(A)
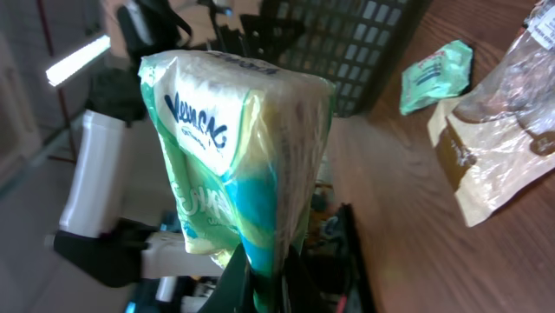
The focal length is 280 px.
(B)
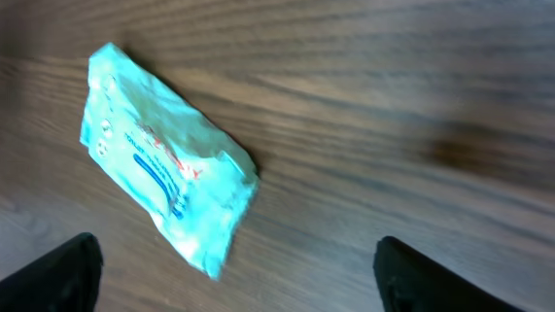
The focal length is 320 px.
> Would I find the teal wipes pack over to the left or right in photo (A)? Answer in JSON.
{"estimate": "right"}
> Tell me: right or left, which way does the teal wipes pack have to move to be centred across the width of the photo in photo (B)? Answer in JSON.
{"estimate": "right"}
